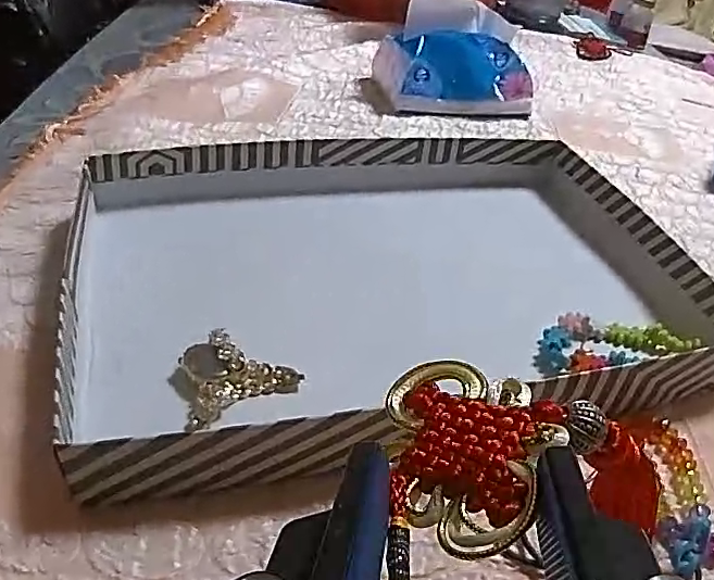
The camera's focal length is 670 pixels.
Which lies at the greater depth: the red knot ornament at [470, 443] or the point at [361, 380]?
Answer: the point at [361, 380]
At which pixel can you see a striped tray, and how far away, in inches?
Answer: [209, 467], 9.3 inches
